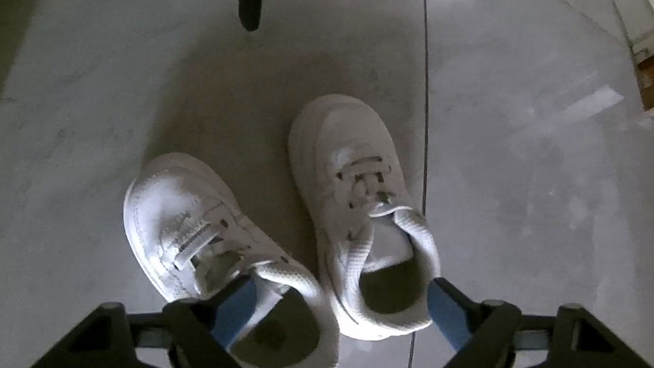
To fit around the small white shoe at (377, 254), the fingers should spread 5 cm.
